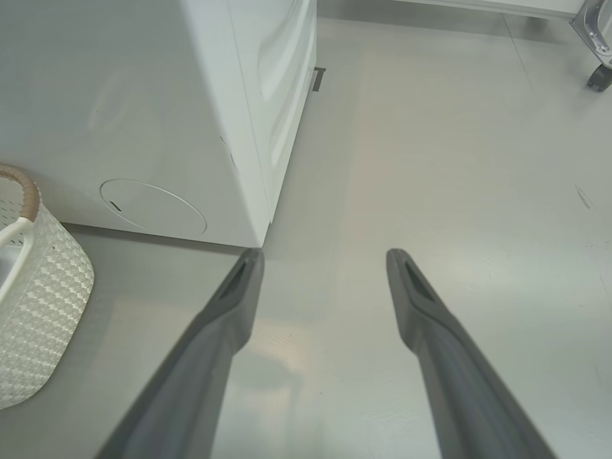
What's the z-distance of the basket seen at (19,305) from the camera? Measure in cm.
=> Its depth is about 26.2 centimeters.
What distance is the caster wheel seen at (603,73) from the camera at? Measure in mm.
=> Maybe 615 millimeters.
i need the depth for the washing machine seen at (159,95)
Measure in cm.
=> That's 22.1 centimeters.
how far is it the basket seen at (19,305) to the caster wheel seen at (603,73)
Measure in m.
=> I'd say 1.000 meters.
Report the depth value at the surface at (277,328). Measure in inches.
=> I'd estimate 14.2 inches.
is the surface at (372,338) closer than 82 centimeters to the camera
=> Yes.
